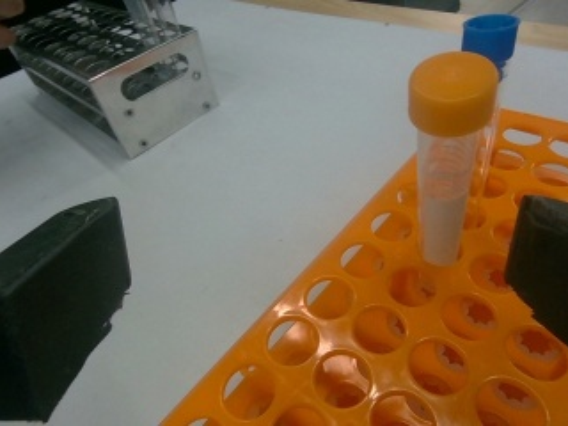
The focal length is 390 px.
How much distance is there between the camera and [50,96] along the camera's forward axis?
455mm

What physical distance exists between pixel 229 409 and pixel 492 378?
0.281 feet

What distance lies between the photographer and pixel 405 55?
0.38m

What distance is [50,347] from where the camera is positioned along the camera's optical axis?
63mm

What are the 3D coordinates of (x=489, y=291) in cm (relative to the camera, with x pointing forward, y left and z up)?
(14.1, -7.6, -2.9)

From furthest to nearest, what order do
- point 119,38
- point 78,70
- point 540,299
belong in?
point 119,38
point 78,70
point 540,299

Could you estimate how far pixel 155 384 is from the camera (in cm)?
18.8

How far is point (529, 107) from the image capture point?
0.29m

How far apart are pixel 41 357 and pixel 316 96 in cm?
32.7

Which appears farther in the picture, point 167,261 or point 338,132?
point 338,132

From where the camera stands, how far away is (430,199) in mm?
123

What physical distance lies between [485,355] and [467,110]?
3.25 inches

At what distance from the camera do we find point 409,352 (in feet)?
0.43

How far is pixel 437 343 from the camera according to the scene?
133mm

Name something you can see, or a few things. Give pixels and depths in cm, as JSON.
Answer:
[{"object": "blue-capped tube", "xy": [490, 41], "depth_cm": 11.5}, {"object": "orange rack", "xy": [373, 338], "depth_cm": 14.0}, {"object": "metal rack", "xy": [126, 80], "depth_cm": 31.0}]

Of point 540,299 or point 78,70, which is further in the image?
point 78,70

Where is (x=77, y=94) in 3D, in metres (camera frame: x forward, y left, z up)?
(0.341, 0.183, 0.104)

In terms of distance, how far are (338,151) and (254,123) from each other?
8.8 cm
